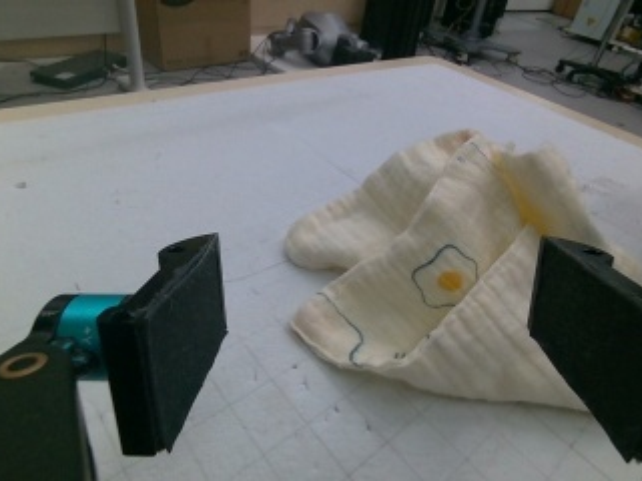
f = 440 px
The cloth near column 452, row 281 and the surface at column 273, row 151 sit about 19.4 centimetres from each other.
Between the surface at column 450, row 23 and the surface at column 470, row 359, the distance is 403.7 centimetres.
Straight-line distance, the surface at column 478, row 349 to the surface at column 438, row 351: 1.7 centimetres.
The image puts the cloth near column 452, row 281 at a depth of 18.9 centimetres.
